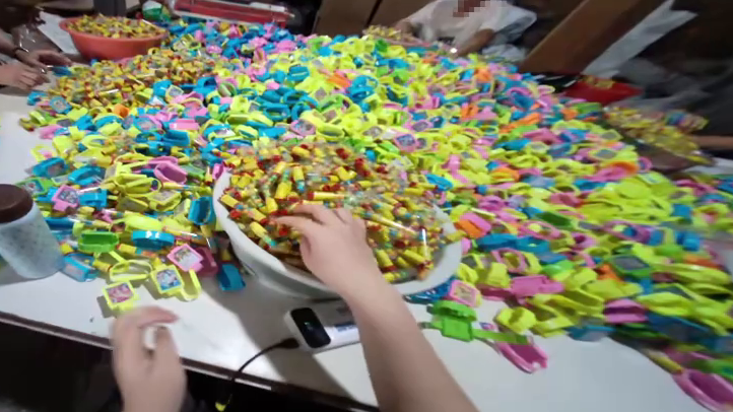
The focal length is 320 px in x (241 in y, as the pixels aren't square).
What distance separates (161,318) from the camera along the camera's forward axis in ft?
0.753

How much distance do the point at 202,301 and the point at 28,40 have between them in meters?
1.752

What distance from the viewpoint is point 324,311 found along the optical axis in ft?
1.480

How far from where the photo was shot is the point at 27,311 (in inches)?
11.05

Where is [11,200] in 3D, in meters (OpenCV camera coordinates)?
(-0.338, -0.009, 0.205)

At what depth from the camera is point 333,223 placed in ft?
1.160

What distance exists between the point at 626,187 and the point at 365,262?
3.038 ft

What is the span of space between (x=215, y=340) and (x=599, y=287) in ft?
1.995

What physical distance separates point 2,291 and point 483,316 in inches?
28.52

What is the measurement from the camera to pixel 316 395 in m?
0.396

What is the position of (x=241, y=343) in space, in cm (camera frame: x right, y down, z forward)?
(-14.8, 23.6, 37.8)

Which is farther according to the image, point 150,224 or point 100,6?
point 100,6

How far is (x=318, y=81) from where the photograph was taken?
721 millimetres

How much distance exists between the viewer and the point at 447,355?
676mm

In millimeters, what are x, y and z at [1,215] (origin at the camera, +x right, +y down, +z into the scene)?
(-349, 13, 200)

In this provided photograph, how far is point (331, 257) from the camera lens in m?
0.329

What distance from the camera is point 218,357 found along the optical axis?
35.2cm

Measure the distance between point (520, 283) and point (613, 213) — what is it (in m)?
0.367

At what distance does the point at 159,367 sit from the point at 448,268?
1.208 ft
